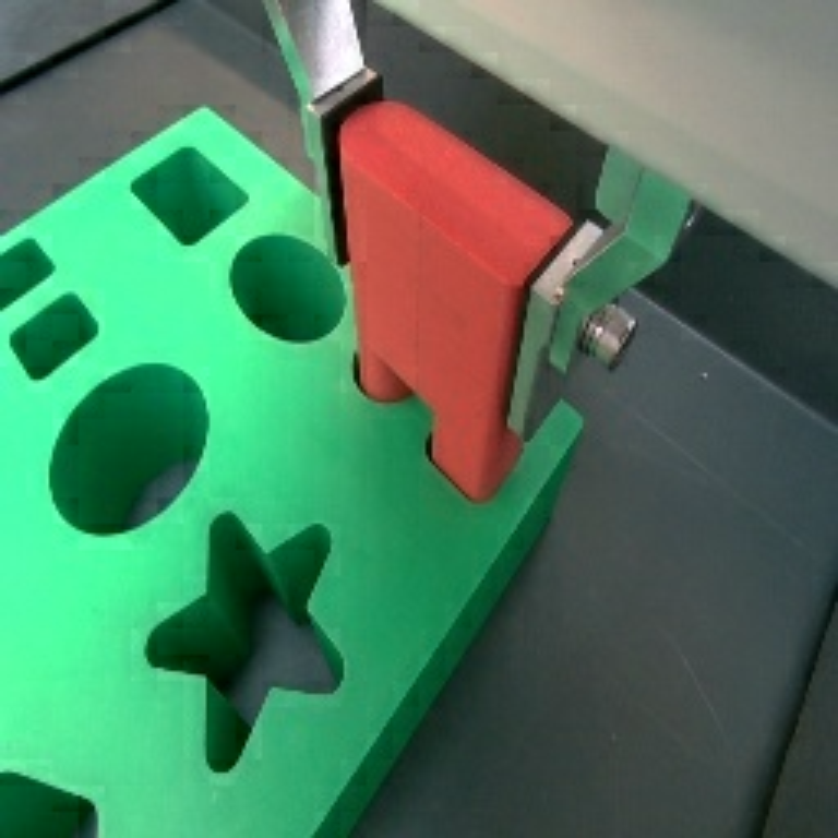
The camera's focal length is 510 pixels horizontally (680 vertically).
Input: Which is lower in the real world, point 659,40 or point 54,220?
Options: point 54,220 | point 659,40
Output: point 54,220
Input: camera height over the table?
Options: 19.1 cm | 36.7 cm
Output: 19.1 cm
